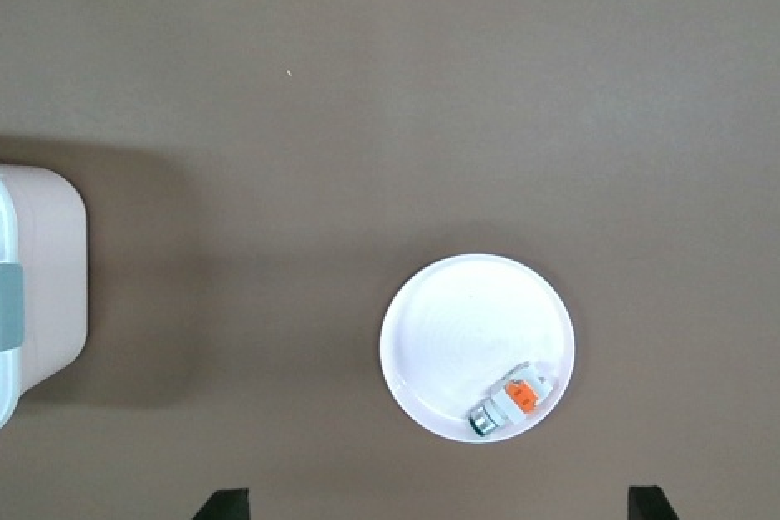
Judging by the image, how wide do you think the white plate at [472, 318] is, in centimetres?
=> 18.4
